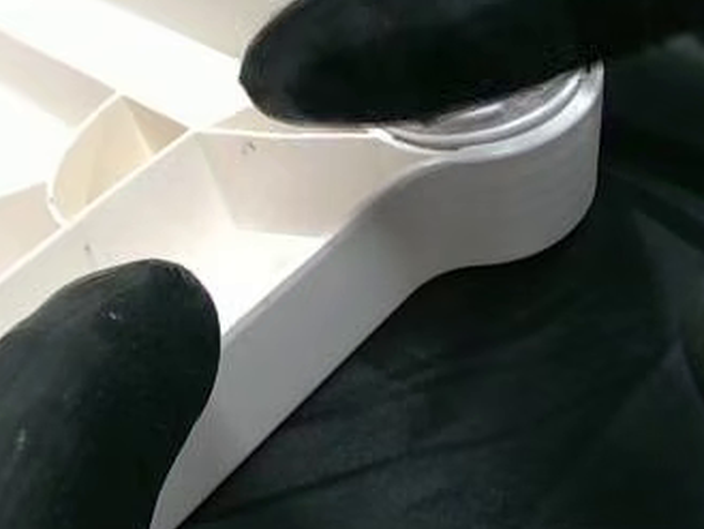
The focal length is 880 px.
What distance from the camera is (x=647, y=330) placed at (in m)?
0.174

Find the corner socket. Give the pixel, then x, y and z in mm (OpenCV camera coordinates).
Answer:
[491, 168], at (25, -17, 157)

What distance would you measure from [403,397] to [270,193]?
4.8 centimetres

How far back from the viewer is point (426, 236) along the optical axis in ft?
0.561

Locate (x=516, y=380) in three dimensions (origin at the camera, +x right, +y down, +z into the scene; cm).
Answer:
(3.3, 2.3, 17.2)

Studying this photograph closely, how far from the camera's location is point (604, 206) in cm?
19.9

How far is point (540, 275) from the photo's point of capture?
0.619 ft

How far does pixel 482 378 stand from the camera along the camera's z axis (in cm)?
17.4

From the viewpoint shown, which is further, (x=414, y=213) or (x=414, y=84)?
(x=414, y=213)

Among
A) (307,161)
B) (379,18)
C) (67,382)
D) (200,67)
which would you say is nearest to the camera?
(67,382)

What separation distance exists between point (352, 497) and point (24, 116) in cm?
15.8

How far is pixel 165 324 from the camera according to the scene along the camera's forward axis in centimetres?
8.6

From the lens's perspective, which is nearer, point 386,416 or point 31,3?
point 386,416

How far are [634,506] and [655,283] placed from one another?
51 millimetres

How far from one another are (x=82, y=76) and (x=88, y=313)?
0.157 metres

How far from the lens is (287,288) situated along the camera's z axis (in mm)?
153

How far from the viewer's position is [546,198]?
0.168 metres

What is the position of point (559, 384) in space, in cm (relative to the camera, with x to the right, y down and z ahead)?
(4.1, 2.3, 17.0)
